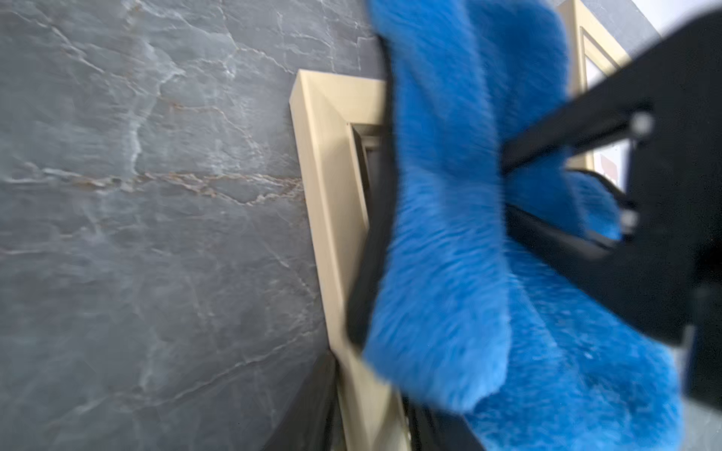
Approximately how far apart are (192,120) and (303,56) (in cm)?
5.4

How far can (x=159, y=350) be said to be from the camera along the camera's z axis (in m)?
0.08

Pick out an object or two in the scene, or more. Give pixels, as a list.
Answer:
- cloth (449, 235)

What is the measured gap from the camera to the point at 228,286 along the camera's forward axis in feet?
0.29

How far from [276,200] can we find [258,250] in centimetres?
1.9

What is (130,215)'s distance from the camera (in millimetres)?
79

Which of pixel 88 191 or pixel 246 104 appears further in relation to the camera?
pixel 246 104

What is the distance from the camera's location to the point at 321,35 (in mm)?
119

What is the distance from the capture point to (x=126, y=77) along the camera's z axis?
0.276 feet

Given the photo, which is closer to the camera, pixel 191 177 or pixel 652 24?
pixel 191 177

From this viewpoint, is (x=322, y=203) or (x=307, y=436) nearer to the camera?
(x=307, y=436)

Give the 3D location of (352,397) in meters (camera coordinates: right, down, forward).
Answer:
(-0.003, 0.054, 0.083)

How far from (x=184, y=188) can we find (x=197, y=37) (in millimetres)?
55

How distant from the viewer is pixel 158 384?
7.6 centimetres

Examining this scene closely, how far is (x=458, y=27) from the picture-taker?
0.09 metres

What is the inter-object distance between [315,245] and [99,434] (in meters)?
0.08

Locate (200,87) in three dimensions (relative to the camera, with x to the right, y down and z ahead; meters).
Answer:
(-0.059, -0.047, 0.093)

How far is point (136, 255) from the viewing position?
0.258 feet
